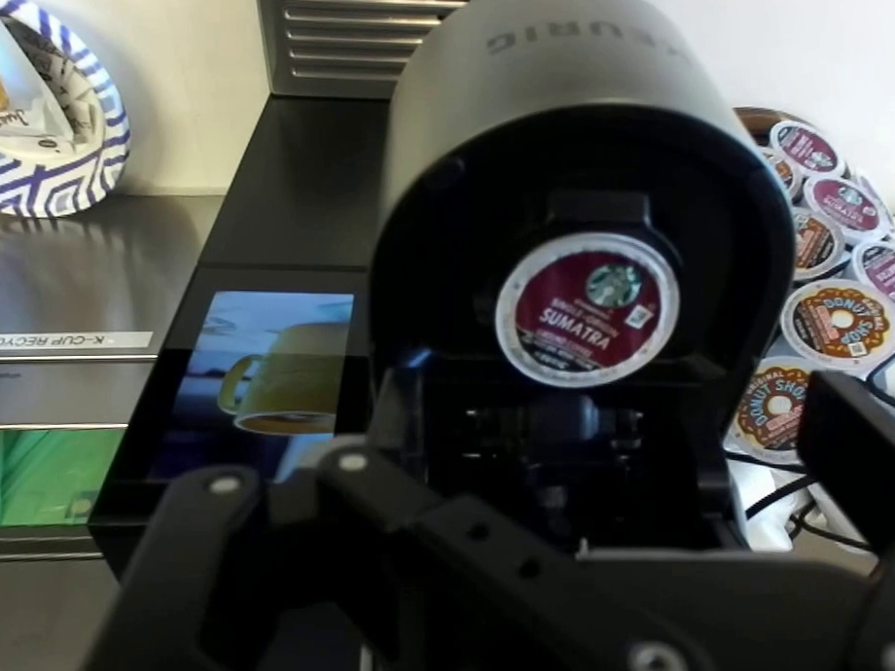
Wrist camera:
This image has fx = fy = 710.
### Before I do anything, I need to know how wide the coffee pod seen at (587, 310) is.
5.1 cm

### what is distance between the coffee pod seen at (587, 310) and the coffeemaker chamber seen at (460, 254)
3.8 cm

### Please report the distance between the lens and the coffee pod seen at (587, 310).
19.7 cm

